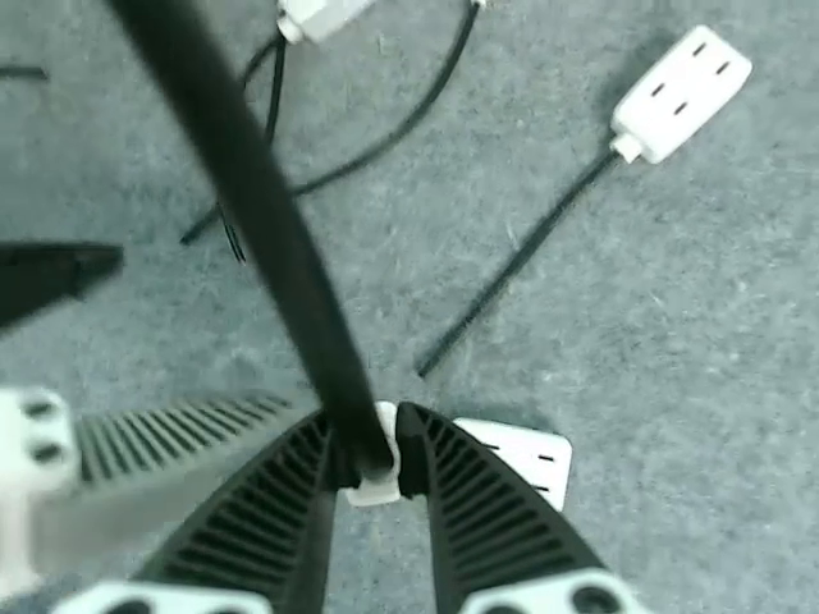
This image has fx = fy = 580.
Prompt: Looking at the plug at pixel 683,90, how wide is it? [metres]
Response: 0.030 m.

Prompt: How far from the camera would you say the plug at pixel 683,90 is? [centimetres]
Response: 22.9 cm.

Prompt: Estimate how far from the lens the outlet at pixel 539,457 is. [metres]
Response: 0.225 m.

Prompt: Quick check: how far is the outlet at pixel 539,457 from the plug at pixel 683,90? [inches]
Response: 6.1 in.

